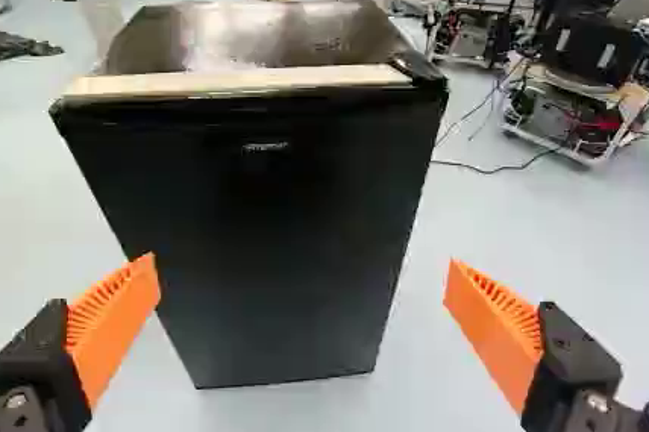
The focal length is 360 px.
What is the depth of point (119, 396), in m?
0.947
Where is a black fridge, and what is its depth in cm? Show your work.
Location: (260, 231)
Edge pixels: (96, 198), (421, 188)
Apparent size = √((421 - 96)² + (198 - 188)²) = 325 px
Actual size ≈ 46.9 cm
Depth = focal length × actual size / apparent size = 360 × 46.9 / 325 = 52.0 cm
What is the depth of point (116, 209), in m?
0.521
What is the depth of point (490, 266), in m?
1.247
